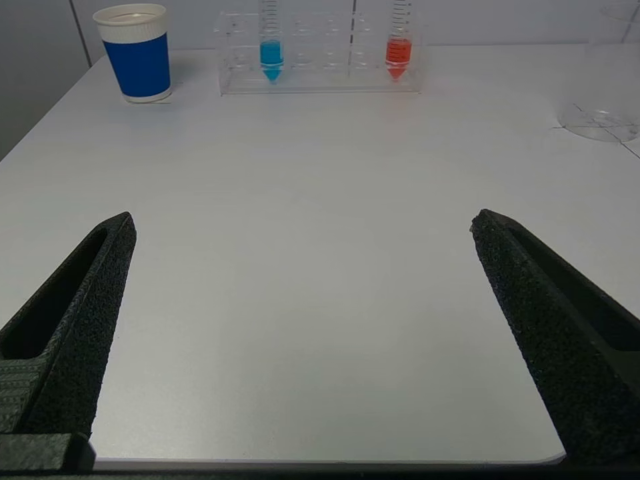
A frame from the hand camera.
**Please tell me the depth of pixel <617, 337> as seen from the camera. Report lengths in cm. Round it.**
8 cm

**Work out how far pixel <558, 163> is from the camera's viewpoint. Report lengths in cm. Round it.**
41 cm

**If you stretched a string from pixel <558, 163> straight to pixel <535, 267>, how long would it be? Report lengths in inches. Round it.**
14 in

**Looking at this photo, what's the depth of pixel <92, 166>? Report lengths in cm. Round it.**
38 cm

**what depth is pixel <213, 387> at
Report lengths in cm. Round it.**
23 cm

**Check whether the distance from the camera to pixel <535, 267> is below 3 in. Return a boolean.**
False

